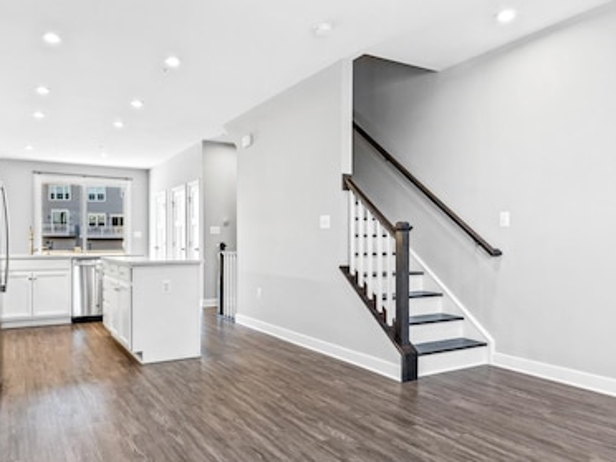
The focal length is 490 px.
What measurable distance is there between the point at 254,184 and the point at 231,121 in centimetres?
113

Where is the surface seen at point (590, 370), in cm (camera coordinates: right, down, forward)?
(205, 101, 356)

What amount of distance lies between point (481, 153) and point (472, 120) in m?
0.33

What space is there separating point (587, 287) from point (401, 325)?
137 centimetres

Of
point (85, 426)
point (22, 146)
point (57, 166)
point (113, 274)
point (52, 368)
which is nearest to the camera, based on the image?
point (85, 426)

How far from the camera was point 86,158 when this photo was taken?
9311 millimetres

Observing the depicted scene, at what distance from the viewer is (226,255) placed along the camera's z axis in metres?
7.23

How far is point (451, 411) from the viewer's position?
3.08m

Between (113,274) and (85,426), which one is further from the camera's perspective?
(113,274)

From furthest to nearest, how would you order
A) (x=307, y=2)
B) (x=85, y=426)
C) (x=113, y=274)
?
(x=113, y=274)
(x=307, y=2)
(x=85, y=426)

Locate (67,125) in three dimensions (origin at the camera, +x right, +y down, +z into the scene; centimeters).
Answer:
(-334, -146, 676)

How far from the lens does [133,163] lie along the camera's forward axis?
9.98 meters

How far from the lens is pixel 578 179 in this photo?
366 cm

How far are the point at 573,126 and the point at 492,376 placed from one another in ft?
6.61

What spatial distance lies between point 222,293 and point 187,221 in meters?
2.18

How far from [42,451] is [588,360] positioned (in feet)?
11.7

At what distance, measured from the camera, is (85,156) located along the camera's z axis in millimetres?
9132

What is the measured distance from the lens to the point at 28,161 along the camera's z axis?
957 centimetres

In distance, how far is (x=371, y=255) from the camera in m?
4.32

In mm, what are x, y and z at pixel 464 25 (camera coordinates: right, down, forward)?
(1201, -1578, 3800)

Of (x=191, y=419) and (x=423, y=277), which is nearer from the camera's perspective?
(x=191, y=419)

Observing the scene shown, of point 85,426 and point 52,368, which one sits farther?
point 52,368

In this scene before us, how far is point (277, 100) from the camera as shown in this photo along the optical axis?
552 centimetres
